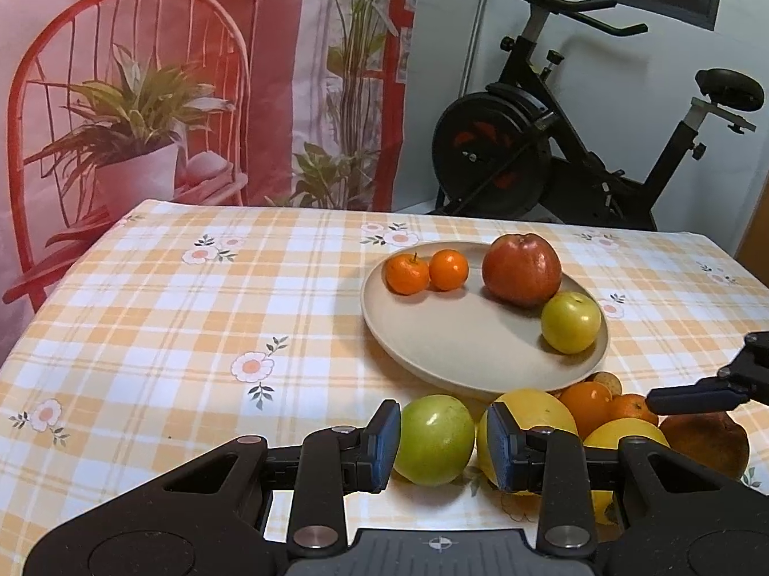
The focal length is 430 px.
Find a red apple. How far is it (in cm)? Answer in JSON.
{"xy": [521, 270], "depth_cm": 34.1}
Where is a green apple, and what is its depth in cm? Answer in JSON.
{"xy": [438, 427], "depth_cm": 20.8}
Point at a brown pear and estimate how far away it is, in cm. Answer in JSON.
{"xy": [712, 440], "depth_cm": 19.9}
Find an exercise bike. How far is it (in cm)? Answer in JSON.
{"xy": [495, 166], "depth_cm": 138.6}
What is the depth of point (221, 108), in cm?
55.4
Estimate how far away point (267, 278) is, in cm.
36.2
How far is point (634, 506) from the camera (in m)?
0.07
